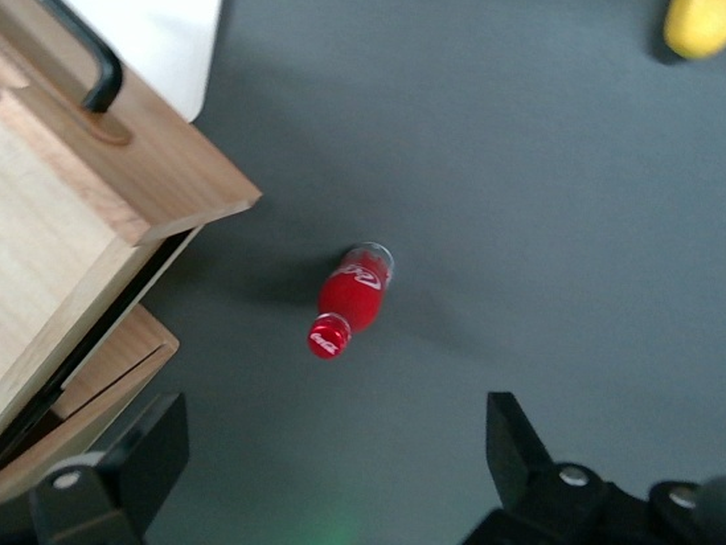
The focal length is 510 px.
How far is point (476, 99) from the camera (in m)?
0.49
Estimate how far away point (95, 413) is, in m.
0.46
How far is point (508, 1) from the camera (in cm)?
46.7
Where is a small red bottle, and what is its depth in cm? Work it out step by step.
Location: (352, 290)
Edges: (321, 290), (378, 311)
Size in the image = sqrt((378 - 321)^2 + (311 - 290)^2) = 61 px
Real size: about 5.1 cm
Depth = focal length * real size / size in the image = 510 * 5.1 / 61 = 42.6 cm
